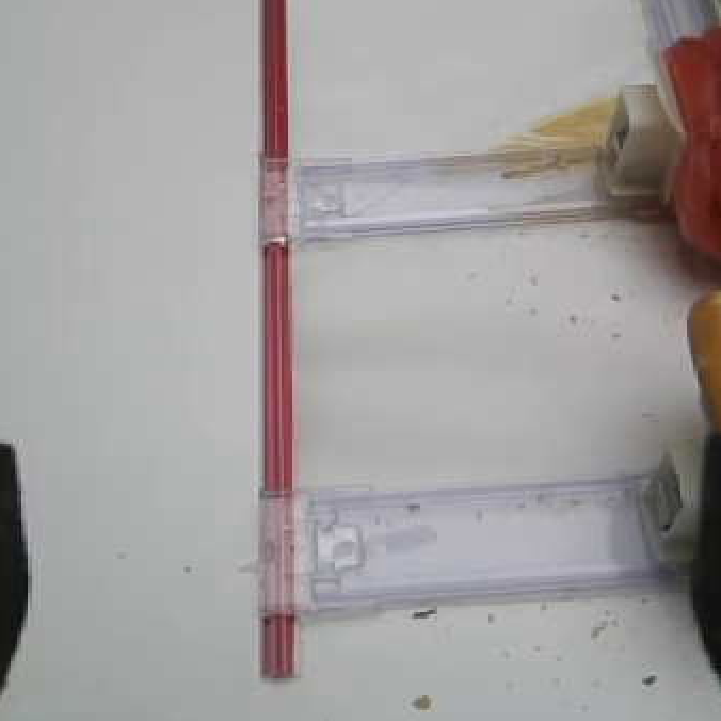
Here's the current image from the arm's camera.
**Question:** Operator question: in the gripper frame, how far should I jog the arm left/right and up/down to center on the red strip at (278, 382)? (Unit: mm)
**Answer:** left 26 millimetres, down 100 millimetres

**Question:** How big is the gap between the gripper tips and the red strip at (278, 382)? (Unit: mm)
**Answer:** ~246 millimetres

